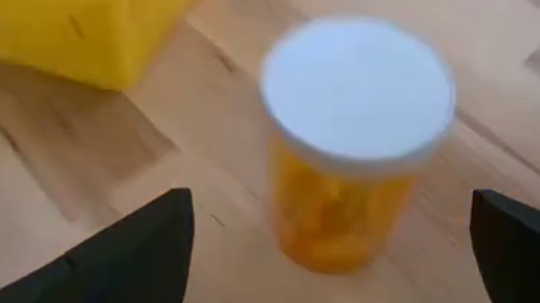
Laying a cloth over one half of the frame, left or right, which half leaves the white cap at pixel (356, 80) covered?
[1] left
[2] right
2
For a grab at the centre of this view, which way should the robot correct to get the white cap at pixel (356, 80), right or left?
[1] left
[2] right
2
